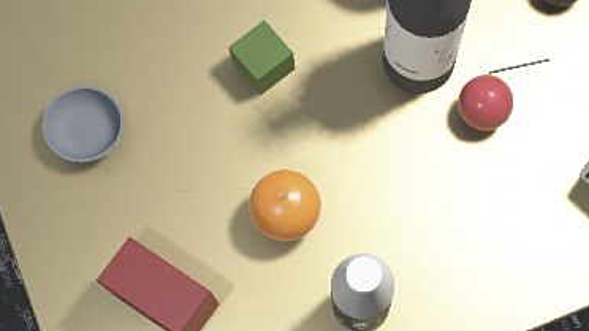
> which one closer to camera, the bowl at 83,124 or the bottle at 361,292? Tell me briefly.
I'd say the bottle.
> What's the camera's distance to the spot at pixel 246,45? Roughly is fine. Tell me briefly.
Approximately 1145 millimetres.
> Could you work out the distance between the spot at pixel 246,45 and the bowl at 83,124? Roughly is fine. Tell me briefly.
I'd say 183 millimetres.
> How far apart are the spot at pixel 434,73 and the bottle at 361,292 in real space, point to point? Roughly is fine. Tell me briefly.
Around 269 millimetres.
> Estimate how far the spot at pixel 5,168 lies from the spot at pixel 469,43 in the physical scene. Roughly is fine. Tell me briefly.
Roughly 486 millimetres.
